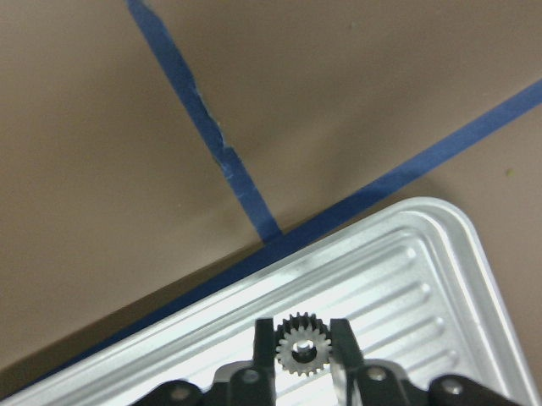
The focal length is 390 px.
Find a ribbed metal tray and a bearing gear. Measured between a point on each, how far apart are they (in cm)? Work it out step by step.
Ribbed metal tray: pixel (405, 272), depth ≈ 19.1 cm
Bearing gear: pixel (303, 342), depth ≈ 14.1 cm
Difference in the image plane ≈ 5.5 cm
Depth difference = 19.1 - 14.1 = 5.0 cm
Total distance = √(difference in the image plane² + depth difference²) = √(5.5² + 5.0²) = 7.4 cm
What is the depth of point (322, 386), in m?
0.12
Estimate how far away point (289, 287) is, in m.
0.19
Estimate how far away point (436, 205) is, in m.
0.17
